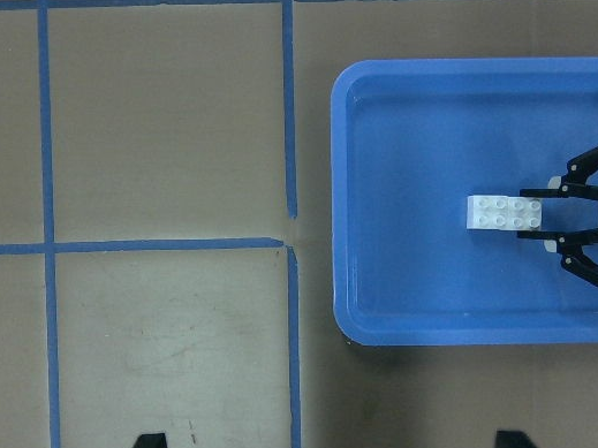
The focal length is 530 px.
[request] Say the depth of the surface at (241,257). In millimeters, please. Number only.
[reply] 529
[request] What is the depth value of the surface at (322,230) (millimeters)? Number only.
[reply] 530
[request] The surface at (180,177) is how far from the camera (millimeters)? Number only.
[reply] 530
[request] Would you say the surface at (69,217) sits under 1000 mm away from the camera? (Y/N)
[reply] Y.
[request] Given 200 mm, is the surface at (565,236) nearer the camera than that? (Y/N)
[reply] N.
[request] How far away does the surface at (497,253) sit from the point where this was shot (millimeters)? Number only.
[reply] 529
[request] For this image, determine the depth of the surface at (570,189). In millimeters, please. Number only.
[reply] 471
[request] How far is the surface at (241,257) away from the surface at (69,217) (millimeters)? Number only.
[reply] 175
